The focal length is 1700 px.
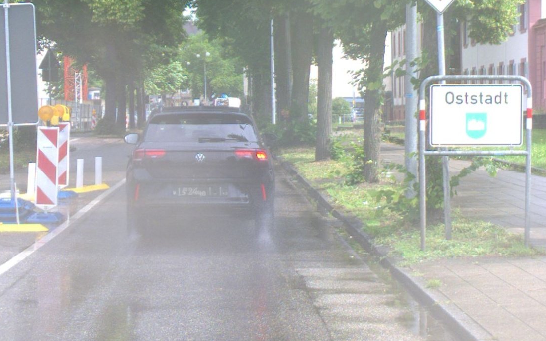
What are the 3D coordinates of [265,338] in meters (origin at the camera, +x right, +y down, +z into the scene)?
(-0.08, 1.88, 19.24)

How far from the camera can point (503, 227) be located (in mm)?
18797

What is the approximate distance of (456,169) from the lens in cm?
1877

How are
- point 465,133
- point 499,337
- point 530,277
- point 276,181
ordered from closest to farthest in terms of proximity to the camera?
point 499,337 < point 530,277 < point 465,133 < point 276,181

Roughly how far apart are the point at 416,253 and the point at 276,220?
2.92 meters

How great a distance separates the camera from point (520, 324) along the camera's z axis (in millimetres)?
11747

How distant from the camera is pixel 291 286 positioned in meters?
16.7

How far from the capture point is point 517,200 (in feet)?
80.7

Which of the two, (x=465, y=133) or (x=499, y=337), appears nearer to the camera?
(x=499, y=337)

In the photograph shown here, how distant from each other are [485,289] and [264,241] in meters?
5.78

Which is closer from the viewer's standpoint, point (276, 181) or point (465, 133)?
point (465, 133)

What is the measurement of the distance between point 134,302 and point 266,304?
397 cm

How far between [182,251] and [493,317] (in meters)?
7.44

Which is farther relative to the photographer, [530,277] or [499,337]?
[530,277]

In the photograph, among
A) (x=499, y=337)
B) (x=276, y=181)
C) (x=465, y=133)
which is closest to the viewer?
(x=499, y=337)

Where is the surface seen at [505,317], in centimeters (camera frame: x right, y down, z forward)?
(164, 103, 1210)

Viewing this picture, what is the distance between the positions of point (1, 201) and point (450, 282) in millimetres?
10184

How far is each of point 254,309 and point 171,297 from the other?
96cm

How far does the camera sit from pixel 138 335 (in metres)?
19.1

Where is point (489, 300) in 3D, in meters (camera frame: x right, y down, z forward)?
(1.64, 0.98, 13.05)

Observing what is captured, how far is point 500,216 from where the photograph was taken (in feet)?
71.4

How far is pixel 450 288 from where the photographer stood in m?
13.8

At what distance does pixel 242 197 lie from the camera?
19.1 metres
